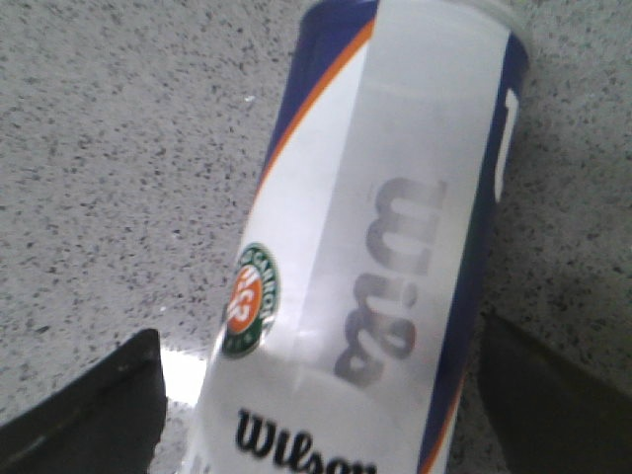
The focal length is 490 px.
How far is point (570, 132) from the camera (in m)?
0.188
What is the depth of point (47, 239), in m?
0.212
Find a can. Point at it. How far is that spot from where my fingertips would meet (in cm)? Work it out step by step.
Where the fingertips would meet: at (325, 359), depth ≈ 11.7 cm
Can: at (334, 377), depth ≈ 11.2 cm
Ahead = object depth - fingertip depth = 11.2 - 11.7 = -0.5 cm
Right of the fingertips ≈ 0.2 cm
Down from the fingertips ≈ 0.3 cm
Total distance = √(ahead² + right² + down²) = √((-0.5)² + 0.2² + 0.3²) = 0.6 cm
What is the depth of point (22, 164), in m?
0.220
